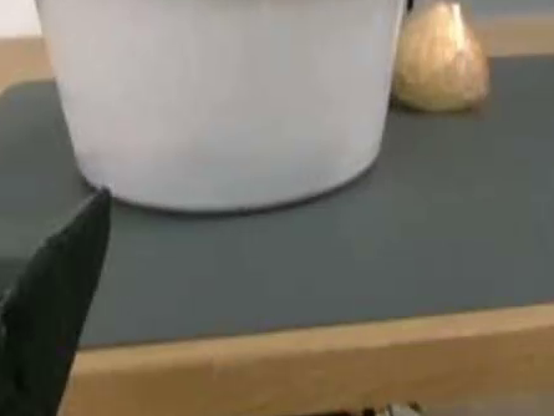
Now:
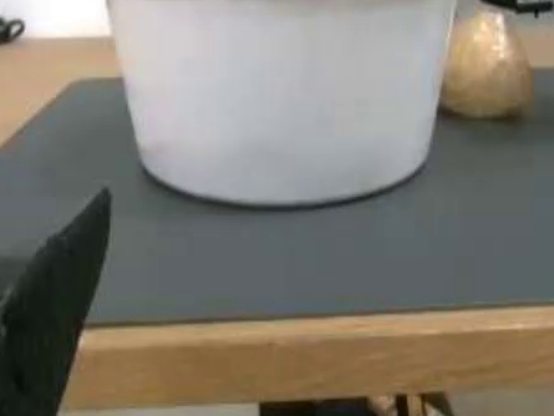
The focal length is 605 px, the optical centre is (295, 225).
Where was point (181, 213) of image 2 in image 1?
[121, 223]
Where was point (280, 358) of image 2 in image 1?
[225, 377]
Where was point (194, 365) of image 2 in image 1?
[132, 390]
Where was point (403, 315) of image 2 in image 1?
[355, 325]
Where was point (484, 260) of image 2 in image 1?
[439, 261]
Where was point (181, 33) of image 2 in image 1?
[113, 31]
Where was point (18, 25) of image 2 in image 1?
out of view
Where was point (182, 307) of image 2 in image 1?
[118, 327]
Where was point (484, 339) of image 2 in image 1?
[440, 346]
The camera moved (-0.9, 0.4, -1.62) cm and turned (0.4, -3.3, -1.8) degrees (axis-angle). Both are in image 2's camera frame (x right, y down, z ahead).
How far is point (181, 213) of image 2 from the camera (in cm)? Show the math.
Same point in image 1: (121, 223)
Lens distortion: small
Without the rotation = (121, 223) rotated by (-0.4, 3.3, 1.8) degrees = (158, 222)
Disparity in x = 158 - 181 = -23 px
Pixels from centre = 158 - 295 = -137 px
Depth = (focal length * move right - pixels from centre * move ahead) / disparity = (605 * (-0.9) - (-137) * (-1.62)) / (-23) = (-544.5 - 221.94) / (-23) = -766.44 / (-23) = 33.3 cm
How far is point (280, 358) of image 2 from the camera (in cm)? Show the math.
Same point in image 1: (225, 377)
Lens distortion: small, but non-square pixels can throw off triangulation
Depth by eye ≈ 25.5 cm
